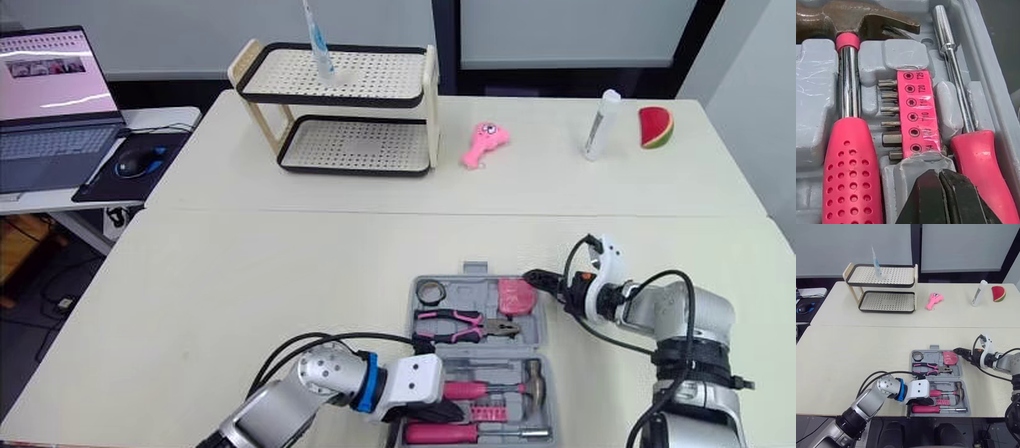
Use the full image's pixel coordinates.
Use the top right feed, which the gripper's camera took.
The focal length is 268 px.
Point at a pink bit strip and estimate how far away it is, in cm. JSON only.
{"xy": [914, 111], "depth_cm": 11.1}
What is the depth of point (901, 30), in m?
0.14
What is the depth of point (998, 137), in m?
0.11
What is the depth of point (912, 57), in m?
0.12
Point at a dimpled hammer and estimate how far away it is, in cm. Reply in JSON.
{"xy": [849, 124], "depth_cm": 10.3}
